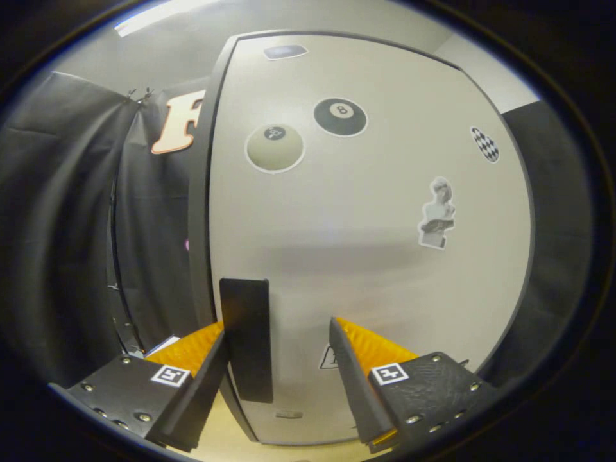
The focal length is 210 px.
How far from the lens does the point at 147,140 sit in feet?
1.735

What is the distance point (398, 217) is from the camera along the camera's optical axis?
0.471ft

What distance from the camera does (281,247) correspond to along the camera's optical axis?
13.7cm

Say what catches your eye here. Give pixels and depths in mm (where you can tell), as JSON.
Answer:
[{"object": "dark handle", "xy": [247, 337], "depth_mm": 109}, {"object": "bust", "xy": [437, 213]}, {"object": "cabinet door", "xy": [372, 256], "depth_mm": 142}, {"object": "cream ball", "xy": [274, 147], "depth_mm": 136}]

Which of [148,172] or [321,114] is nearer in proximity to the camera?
[321,114]

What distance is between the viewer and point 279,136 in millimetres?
136

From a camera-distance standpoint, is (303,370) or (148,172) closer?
(303,370)

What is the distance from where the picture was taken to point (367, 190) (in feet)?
0.465

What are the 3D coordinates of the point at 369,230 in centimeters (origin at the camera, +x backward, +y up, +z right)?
(-14.2, 0.1, 4.3)

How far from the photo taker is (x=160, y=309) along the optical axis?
20.64 inches

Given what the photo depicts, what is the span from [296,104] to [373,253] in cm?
14.2

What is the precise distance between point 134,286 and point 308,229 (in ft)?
2.406

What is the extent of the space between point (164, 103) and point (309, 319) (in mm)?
948

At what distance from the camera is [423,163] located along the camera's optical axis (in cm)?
14.6

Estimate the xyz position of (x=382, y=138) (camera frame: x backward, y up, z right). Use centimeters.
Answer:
(-14.3, 8.2, 6.0)

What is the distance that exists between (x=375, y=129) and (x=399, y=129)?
0.080ft

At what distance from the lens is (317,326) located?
140mm
